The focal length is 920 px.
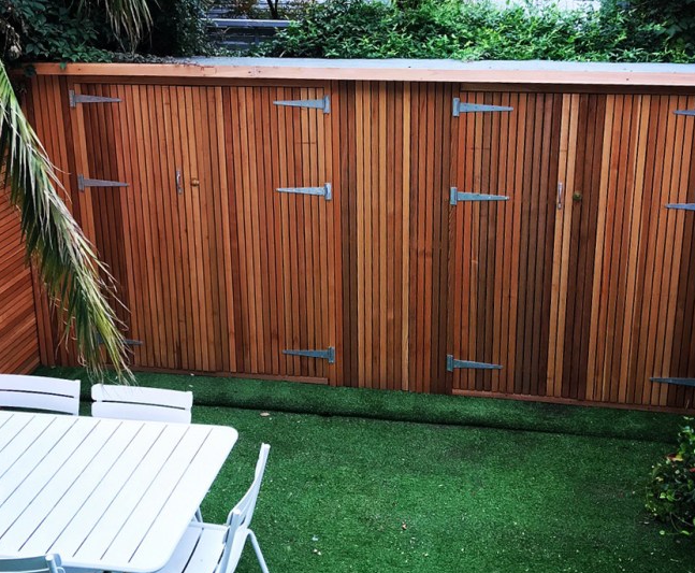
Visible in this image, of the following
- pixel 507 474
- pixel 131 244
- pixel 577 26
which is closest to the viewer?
pixel 507 474

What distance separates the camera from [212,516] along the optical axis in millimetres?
5133

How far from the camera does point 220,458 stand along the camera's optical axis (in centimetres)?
403

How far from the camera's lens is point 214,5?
8662 mm

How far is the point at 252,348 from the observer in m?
6.80

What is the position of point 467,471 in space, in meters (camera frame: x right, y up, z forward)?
(0.73, -1.13, 5.61)

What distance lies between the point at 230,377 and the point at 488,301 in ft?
6.54

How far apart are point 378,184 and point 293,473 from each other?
2030 millimetres

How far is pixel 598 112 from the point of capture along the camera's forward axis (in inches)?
231

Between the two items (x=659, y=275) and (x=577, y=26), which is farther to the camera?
(x=577, y=26)

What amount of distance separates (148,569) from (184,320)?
12.1ft

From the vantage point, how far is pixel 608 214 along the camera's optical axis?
19.8ft

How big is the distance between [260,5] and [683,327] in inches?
203

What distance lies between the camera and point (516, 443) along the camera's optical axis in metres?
5.95

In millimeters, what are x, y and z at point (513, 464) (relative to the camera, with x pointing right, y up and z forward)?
(1030, -1103, 5691)

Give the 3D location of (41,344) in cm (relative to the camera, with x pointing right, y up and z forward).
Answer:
(-232, -44, 702)

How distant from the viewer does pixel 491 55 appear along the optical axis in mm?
7666

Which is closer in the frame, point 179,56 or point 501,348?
point 501,348

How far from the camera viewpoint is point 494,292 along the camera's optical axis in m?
6.34

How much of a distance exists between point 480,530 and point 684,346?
215 centimetres

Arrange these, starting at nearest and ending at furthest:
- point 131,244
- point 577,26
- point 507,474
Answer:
point 507,474, point 131,244, point 577,26

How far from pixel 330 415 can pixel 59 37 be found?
3256mm

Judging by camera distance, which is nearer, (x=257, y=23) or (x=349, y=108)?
(x=349, y=108)
